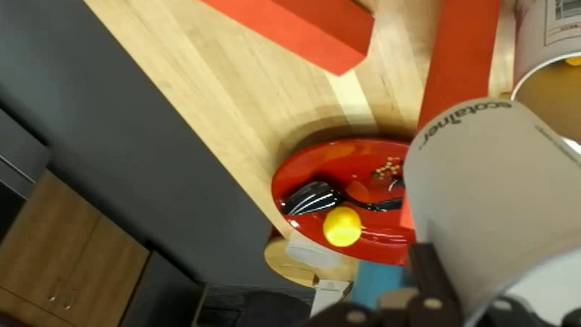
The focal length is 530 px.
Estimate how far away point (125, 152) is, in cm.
239.2
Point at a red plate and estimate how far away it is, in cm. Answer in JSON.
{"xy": [312, 160], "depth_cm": 53.2}
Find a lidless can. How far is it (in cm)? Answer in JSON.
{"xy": [579, 19], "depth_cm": 29.1}
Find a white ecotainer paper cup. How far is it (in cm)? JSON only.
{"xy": [523, 200], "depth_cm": 13.8}
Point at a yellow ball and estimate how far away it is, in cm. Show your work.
Location: (342, 227)
Edges: (323, 226), (362, 226)
Size in pixels = 362 − 323 = 39 px
True size ≈ 4.5 cm
Depth = focal length × true size / size in pixels = 530 × 4.5 / 39 = 61.2 cm
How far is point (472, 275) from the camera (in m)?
0.134
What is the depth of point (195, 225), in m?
2.919
